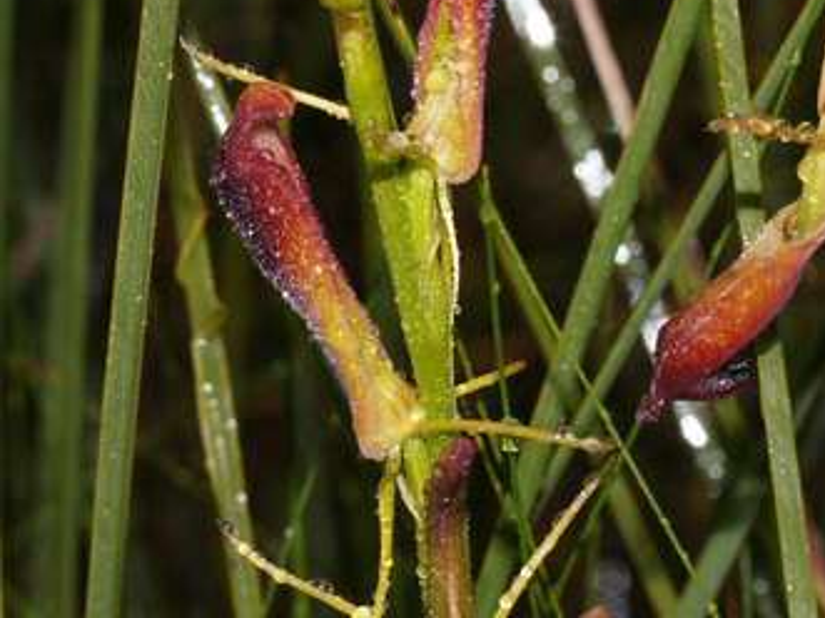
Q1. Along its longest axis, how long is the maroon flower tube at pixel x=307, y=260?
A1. 1.0 inches.

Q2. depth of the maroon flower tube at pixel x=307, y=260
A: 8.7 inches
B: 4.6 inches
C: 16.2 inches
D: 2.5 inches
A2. A

